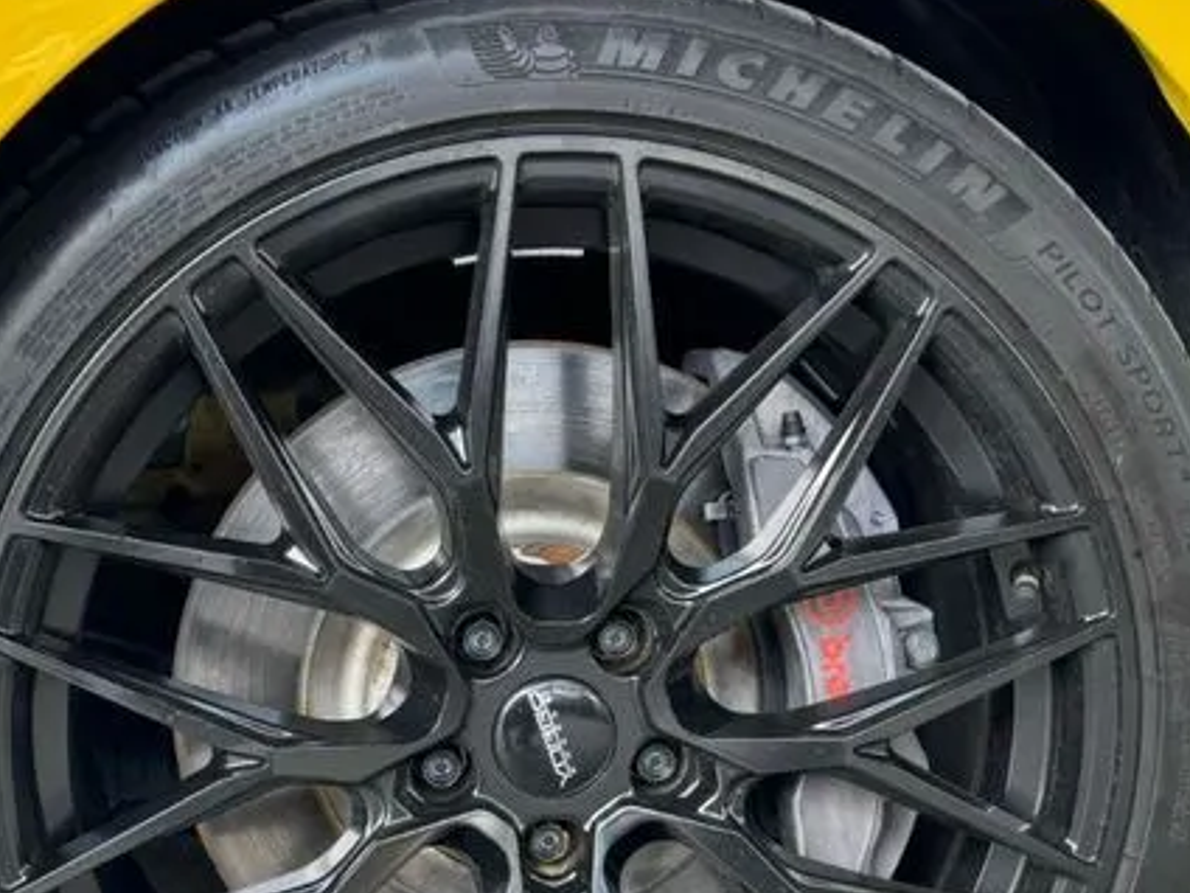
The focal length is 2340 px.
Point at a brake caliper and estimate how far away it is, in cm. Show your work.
Location: (826, 619)
Opposite edges: (736, 355), (882, 871)
Size in pixels = √((882 − 736)² + (871 − 355)²) = 536 px
Physical size ≈ 26.9 cm
Depth = focal length × physical size ÷ size in pixels = 2340 × 26.9 ÷ 536 = 117.4 cm
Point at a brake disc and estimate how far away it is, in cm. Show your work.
Location: (543, 529)
Opposite edges: (183, 742), (913, 602)
Size in pixels = √((913 − 183)² + (742 − 602)²) = 743 px
Physical size ≈ 37.2 cm
Depth = focal length × physical size ÷ size in pixels = 2340 × 37.2 ÷ 743 = 117.2 cm
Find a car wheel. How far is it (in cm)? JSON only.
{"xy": [537, 689], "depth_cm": 108.0}
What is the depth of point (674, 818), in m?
1.097
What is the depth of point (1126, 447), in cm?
110.3
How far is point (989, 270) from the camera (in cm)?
108.2
